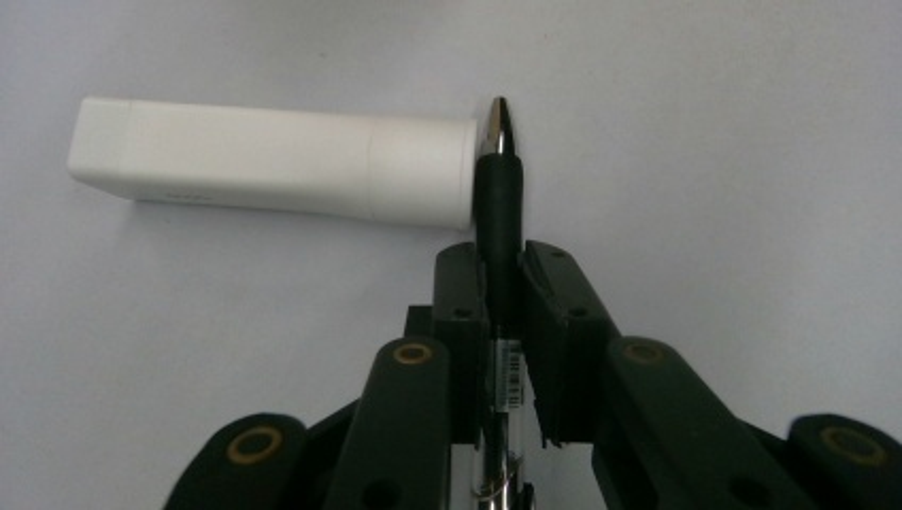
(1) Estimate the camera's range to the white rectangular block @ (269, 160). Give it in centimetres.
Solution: 9.8 centimetres
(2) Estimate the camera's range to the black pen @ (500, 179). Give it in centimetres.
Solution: 9.2 centimetres
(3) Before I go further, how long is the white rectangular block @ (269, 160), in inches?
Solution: 3.4 inches
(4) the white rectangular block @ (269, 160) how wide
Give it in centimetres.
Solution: 2.2 centimetres
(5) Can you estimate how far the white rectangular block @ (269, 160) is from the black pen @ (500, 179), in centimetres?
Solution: 4.9 centimetres
